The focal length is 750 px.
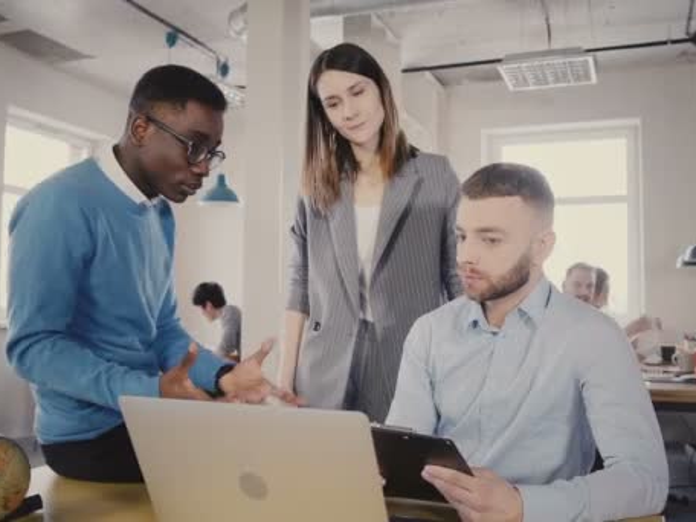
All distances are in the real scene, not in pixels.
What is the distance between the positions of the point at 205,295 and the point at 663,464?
5.58 m

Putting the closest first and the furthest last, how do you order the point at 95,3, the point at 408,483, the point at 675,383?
the point at 408,483 → the point at 675,383 → the point at 95,3

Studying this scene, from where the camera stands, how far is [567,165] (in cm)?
749

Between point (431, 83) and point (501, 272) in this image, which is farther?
point (431, 83)

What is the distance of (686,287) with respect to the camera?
672 cm

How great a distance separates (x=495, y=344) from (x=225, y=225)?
22.8 ft

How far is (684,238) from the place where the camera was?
678 centimetres

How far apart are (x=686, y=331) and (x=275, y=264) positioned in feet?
13.4

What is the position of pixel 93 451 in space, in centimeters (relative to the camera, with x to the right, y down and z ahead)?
(-46, 34, 135)

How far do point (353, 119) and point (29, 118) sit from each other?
5631 mm

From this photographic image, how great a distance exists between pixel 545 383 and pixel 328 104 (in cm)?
88

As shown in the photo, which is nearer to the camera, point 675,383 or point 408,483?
point 408,483

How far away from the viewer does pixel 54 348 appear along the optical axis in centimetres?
124

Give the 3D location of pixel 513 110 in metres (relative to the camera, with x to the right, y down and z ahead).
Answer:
(1.63, -1.48, 7.44)

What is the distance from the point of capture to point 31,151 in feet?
22.4

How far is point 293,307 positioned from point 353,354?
11.2 inches

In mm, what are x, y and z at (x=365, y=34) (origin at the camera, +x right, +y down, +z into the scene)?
(132, -1713, 5699)

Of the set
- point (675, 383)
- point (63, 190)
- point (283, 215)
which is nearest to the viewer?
point (63, 190)

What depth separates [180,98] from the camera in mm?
1500

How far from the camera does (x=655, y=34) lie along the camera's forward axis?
6215 millimetres

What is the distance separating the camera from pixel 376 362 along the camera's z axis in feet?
5.84

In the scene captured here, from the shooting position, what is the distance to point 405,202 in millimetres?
1799

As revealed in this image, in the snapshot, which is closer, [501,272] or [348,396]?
[501,272]
